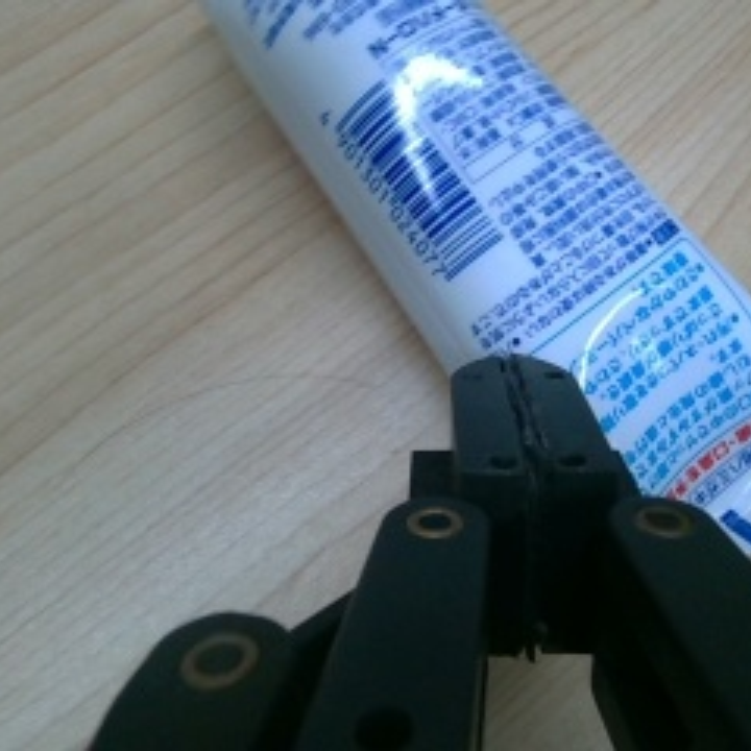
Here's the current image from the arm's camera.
Q1. Depth of the white toothpaste tube located at [539, 261] from the viewer? No need to be exact.
A1. 4 inches

Q2. So how far away from us is the barcode located at [408, 173] in this picture? No need to be exact.
A2. 4 inches

Q3. How far would I have to move to get from the barcode located at [408, 173] to the white toothpaste tube located at [539, 261] in a straight line? No need to be exact.
A3. 1 inch

